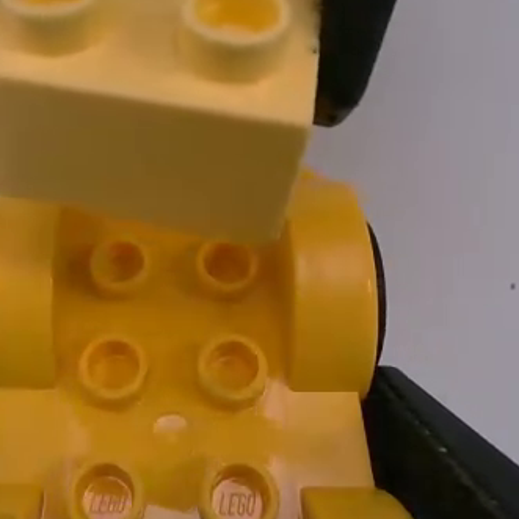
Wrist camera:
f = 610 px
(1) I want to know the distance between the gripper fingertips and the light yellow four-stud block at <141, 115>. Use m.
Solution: Roughly 0.058 metres
